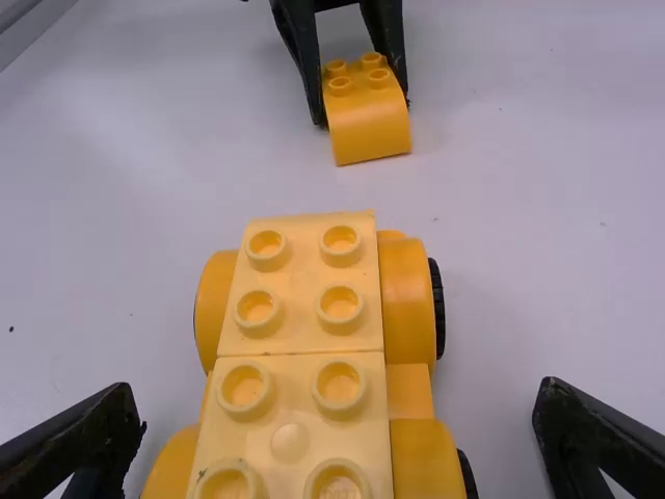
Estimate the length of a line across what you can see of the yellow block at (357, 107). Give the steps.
Real size ≈ 3.2 cm
Edges: (326, 114), (404, 99)
Apparent size = √((404 − 326)² + (114 − 99)²) = 79 px
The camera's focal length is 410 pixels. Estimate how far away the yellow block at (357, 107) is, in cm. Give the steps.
Depth = focal length × real size / apparent size = 410 × 3.2 / 79 = 16.6 cm
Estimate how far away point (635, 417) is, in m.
0.096
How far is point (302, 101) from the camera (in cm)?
20.8
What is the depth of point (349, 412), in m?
0.064
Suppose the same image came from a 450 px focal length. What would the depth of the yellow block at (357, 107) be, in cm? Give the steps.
Depth = focal length × real size / apparent size = 450 × 3.2 / 79 = 18.2 cm
